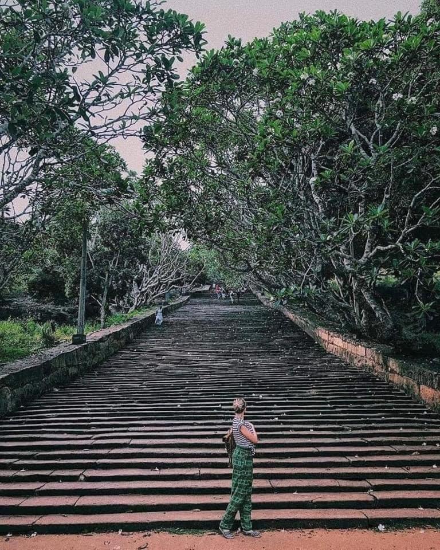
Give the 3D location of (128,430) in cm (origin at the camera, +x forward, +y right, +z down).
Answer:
(569, -122, 207)

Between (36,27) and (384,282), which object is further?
(384,282)

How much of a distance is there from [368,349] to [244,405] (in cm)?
572

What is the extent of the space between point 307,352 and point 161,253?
1415cm

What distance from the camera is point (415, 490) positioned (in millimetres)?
4250

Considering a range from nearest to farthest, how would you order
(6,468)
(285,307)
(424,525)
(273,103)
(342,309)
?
1. (424,525)
2. (6,468)
3. (273,103)
4. (342,309)
5. (285,307)

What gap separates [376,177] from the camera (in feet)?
27.5

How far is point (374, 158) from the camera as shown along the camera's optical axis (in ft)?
24.4

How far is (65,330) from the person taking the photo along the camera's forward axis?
16.8 meters

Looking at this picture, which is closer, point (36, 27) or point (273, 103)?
point (36, 27)

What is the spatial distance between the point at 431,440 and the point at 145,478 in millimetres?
3502

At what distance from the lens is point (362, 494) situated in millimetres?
4156

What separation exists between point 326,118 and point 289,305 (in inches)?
498

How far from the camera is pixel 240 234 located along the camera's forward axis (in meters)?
16.2

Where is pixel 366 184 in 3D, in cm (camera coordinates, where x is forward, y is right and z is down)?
(805, 276, -171)

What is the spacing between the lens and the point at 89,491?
167 inches

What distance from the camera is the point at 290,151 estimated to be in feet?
33.7

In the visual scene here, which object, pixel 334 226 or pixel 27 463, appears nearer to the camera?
pixel 27 463

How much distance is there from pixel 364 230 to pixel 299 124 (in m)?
2.71

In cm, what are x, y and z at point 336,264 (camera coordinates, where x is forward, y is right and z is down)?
(946, 256, -23)

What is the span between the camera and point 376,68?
7629 millimetres

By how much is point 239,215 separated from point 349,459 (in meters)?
11.4

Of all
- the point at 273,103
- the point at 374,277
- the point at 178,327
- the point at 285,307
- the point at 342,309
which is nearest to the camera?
the point at 374,277
